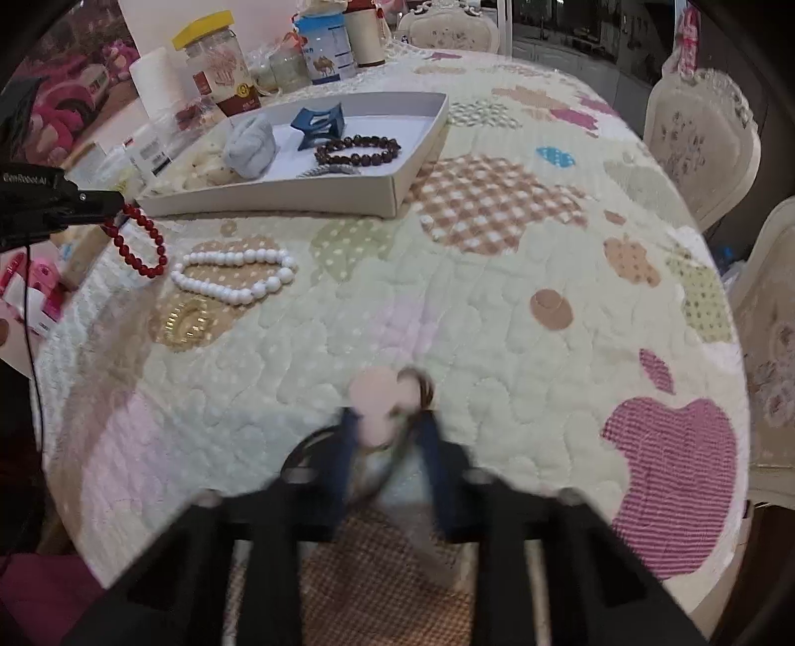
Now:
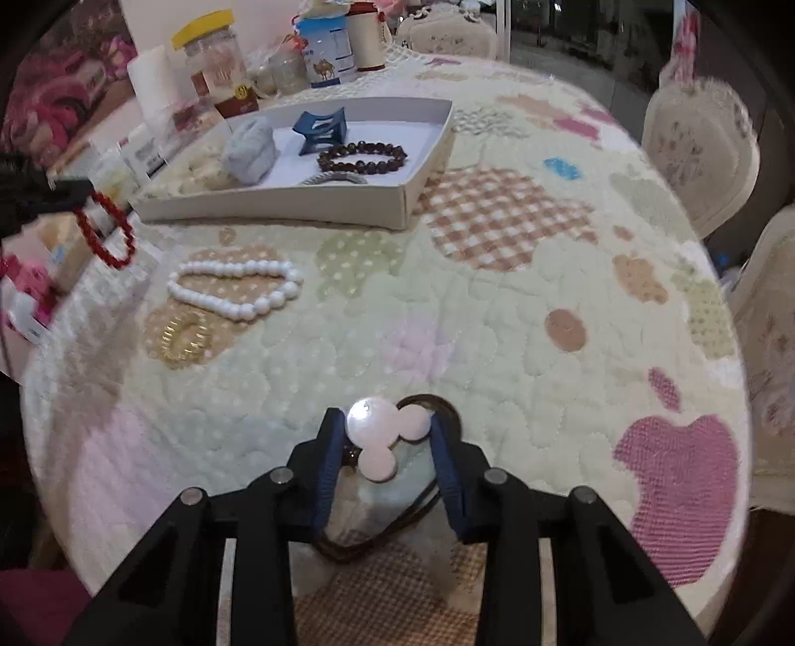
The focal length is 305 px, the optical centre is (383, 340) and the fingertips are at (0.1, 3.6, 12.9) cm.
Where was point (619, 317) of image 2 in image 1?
[608, 297]
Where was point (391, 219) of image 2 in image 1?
[382, 208]
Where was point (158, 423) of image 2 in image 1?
[162, 404]
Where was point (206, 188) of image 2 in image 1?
[209, 183]
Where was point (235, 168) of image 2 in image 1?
[236, 164]
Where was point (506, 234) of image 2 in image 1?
[495, 219]
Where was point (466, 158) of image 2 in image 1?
[458, 148]
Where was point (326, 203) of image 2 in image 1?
[321, 194]
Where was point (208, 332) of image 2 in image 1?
[209, 317]
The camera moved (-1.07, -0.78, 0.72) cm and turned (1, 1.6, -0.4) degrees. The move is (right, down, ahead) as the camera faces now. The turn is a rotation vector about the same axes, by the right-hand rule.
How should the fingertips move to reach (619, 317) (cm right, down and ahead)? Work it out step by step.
Match in image 1: (608, 297)
Lens distortion: too large to triangulate
Depth ≈ 14.1 cm
Right of the camera ≈ 14.1 cm
Down from the camera ≈ -1.4 cm
From the fingertips = (right, down, depth) − fingertips = (14.1, -1.4, 14.1) − (0.1, 3.6, 12.9) = (14.0, -5.0, 1.2) cm
Between the fingers? no
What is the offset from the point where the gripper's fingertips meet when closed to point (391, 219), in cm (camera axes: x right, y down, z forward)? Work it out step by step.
Match in image 1: (382, 208)
Lens distortion: small
Corrected for the turn = (382, 208) rotated by (-1, -1.6, 0.4) degrees = (374, 214)
Disparity in x = 374 − 391 = -17 px
Pixels from centre = 374 − 383 = -9 px
Depth = (focal length × move right − pixels from centre × move ahead) ÷ disparity = (305 × (-1.07) − (-9) × 0.72) ÷ (-17) = (-326.35 − (-6.48)) ÷ (-17) = -319.87 ÷ (-17) = 18.8 cm
Right of the camera ≈ 0.5 cm
Down from the camera ≈ -7.9 cm
From the fingertips = (right, down, depth) − fingertips = (0.5, -7.9, 18.8) − (0.1, 3.6, 12.9) = (0.4, -11.5, 5.9) cm
Between the fingers? no
